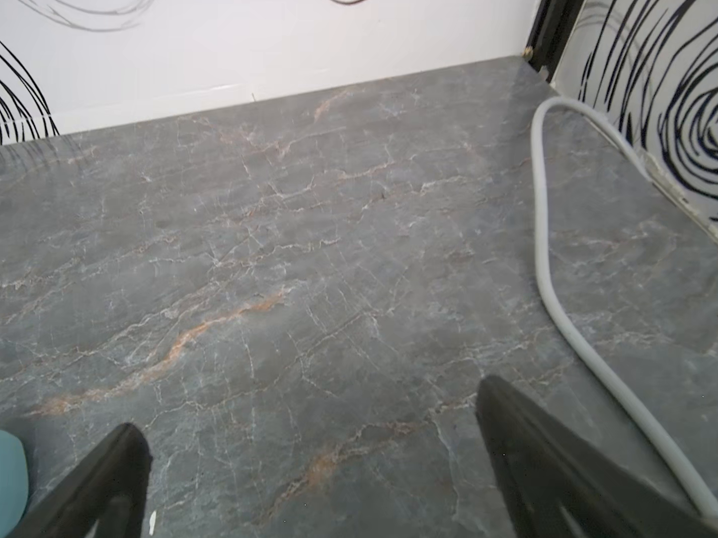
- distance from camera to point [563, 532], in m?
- It's about 0.067m away.
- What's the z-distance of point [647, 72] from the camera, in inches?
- It's 12.7in away.
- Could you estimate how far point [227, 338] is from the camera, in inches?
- Estimated at 8.7in.
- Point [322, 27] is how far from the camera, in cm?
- Point [322, 27] sits about 40.0cm away.
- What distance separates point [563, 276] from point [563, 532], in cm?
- Straight line: 24.0cm.
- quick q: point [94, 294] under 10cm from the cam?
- no
